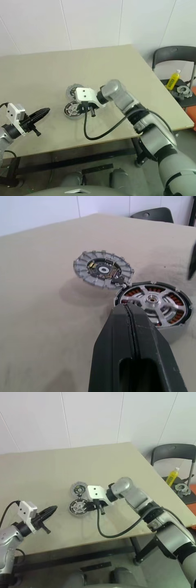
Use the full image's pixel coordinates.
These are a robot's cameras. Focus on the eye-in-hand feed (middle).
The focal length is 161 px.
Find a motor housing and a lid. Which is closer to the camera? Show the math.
Motor housing: pixel (176, 332), depth: about 16.9 cm
Lid: pixel (103, 269), depth: about 21.8 cm
Depths: 16.9 < 21.8
Answer: motor housing
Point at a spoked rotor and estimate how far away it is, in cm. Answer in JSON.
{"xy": [153, 300], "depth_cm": 18.8}
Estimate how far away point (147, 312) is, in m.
0.175
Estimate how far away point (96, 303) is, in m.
0.236
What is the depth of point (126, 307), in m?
0.087
